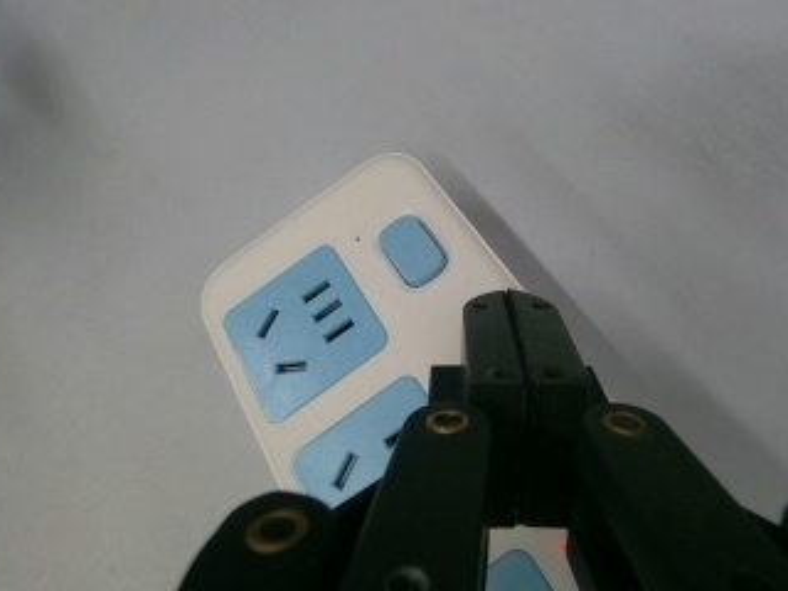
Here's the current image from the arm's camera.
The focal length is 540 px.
Measure the width of the blue button located at [412, 249] from the image.
1.2 cm

